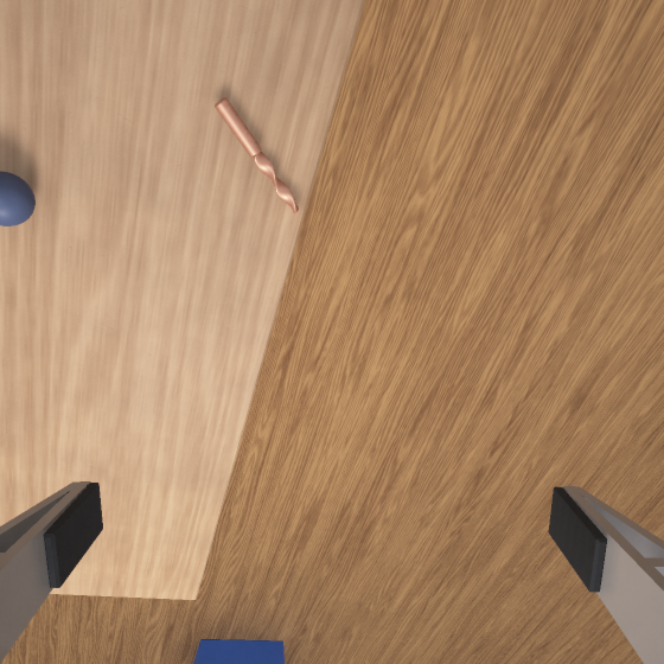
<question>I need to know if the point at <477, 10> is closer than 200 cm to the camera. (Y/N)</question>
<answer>Y</answer>
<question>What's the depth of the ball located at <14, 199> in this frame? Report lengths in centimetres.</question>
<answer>33.1</answer>
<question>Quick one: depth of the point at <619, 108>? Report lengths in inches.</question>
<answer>48.2</answer>
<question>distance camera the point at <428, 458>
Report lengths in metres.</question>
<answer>1.795</answer>
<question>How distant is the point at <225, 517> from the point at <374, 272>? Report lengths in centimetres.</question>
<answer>105.9</answer>
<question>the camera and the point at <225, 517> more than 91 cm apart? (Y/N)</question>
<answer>Y</answer>
